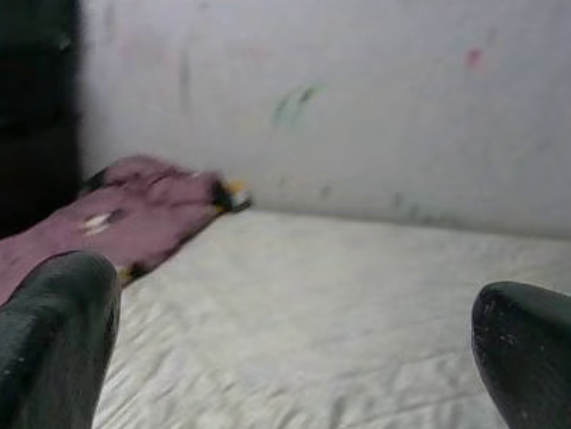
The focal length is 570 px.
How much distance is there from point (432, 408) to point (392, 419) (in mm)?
59

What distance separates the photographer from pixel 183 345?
0.89m

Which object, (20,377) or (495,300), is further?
(495,300)

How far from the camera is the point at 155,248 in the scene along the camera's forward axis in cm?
121.0

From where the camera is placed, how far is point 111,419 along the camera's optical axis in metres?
0.71

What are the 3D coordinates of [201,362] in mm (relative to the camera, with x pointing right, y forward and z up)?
(-127, 838, -223)

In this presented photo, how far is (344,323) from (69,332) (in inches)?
35.02

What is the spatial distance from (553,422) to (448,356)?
805 mm

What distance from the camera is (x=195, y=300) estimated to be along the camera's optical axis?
1033 mm

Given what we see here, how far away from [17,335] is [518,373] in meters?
0.07

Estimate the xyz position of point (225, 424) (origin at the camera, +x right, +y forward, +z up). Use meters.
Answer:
(-0.077, 0.702, -0.266)

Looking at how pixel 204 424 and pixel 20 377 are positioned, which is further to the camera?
pixel 204 424

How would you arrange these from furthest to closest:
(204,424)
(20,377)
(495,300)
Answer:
(204,424), (495,300), (20,377)

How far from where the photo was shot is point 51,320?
7.3 cm

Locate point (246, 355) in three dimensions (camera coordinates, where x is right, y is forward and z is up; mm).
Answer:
(-61, 855, -215)

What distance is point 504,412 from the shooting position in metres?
0.09

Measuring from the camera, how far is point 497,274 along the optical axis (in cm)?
110.2

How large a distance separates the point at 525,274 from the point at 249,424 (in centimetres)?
65.9

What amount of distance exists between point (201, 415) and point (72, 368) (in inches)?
27.18

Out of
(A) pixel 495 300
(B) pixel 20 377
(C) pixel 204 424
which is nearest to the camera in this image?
(B) pixel 20 377

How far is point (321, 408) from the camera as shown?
2.386 feet

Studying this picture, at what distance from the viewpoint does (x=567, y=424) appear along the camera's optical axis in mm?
74
